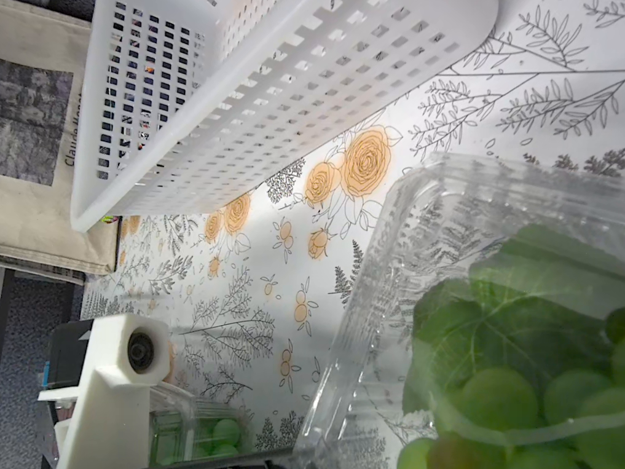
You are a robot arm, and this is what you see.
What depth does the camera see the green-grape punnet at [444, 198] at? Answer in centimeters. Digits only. 20.6
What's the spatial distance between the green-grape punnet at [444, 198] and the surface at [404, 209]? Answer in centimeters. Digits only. 2.4
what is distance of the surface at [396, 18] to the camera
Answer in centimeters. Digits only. 16.9
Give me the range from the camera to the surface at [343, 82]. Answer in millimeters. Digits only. 207
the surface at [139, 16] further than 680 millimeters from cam nope
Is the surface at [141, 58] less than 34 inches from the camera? yep
